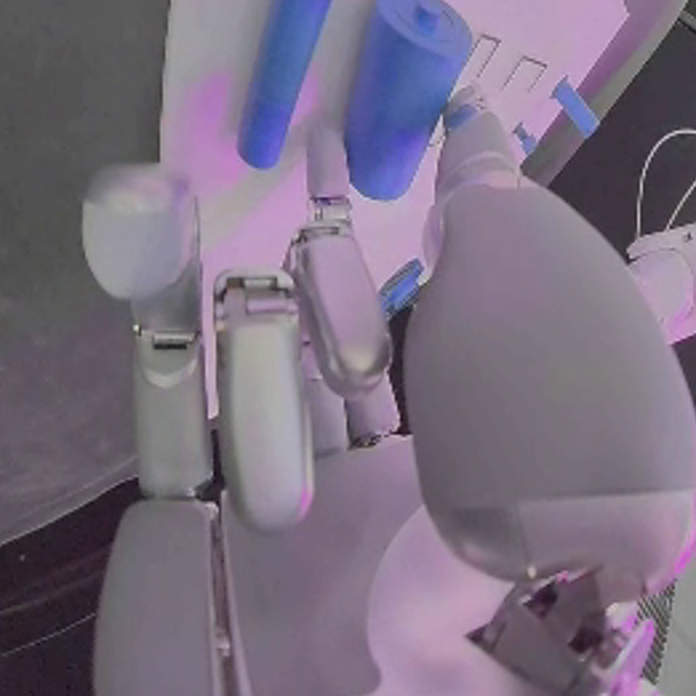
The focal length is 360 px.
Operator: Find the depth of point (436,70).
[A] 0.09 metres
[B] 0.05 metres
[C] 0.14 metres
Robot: A
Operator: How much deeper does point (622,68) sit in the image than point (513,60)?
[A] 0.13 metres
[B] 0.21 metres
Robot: B
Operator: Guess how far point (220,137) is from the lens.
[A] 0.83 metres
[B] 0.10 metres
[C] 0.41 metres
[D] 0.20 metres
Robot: B
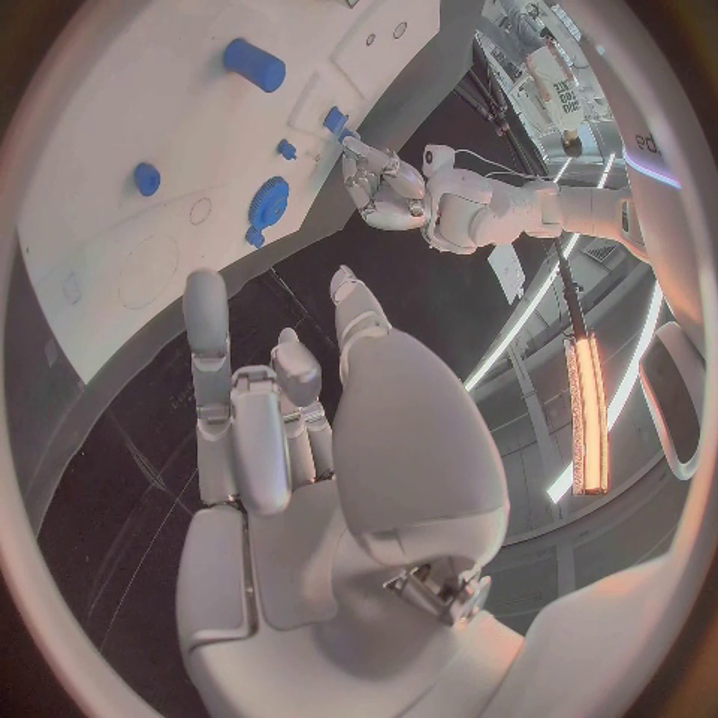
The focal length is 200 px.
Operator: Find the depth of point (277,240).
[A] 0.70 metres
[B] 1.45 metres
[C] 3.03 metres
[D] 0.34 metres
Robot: D
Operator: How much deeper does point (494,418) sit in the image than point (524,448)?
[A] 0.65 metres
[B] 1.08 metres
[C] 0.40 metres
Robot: C
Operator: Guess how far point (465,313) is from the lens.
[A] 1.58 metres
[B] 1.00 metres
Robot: B
